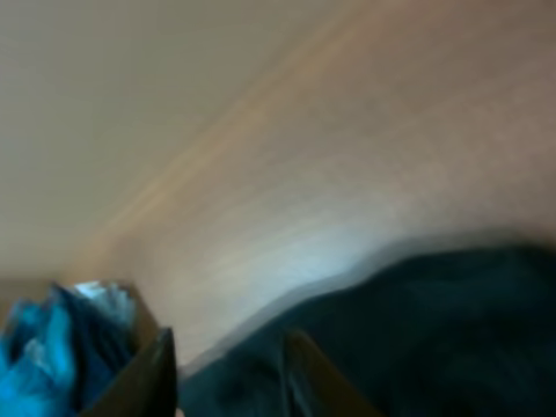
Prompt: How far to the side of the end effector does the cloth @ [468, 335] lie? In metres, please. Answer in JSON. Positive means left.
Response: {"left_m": -0.12}

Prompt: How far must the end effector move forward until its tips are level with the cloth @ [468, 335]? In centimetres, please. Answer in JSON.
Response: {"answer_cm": 8}

